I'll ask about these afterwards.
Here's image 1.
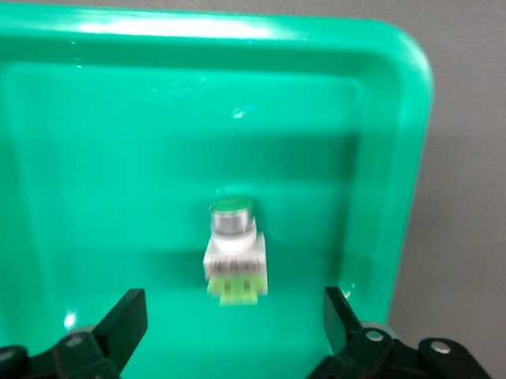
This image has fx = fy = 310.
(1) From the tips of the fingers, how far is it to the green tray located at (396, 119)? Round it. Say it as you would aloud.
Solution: Thirteen centimetres
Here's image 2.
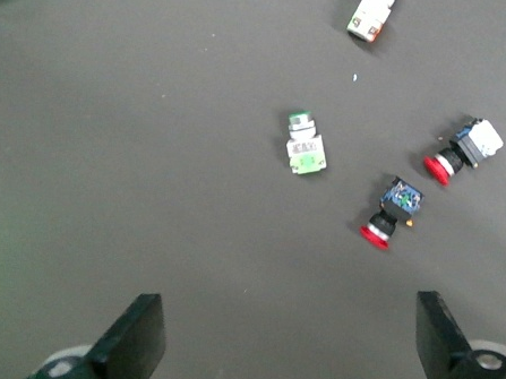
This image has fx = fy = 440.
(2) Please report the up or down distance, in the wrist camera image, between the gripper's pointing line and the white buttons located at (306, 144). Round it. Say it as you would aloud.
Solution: Up by five centimetres
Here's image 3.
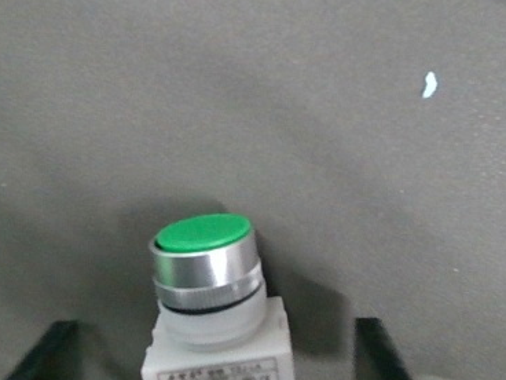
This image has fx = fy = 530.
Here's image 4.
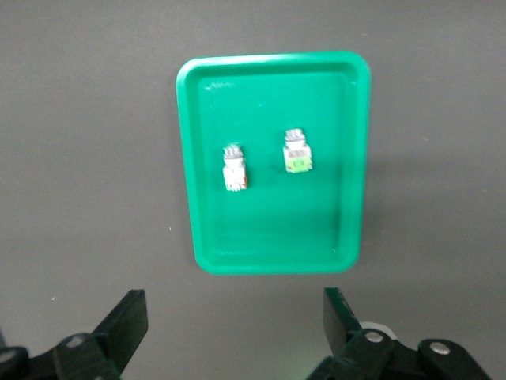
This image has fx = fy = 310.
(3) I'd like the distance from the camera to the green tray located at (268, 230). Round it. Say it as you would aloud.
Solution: Fifty-one centimetres
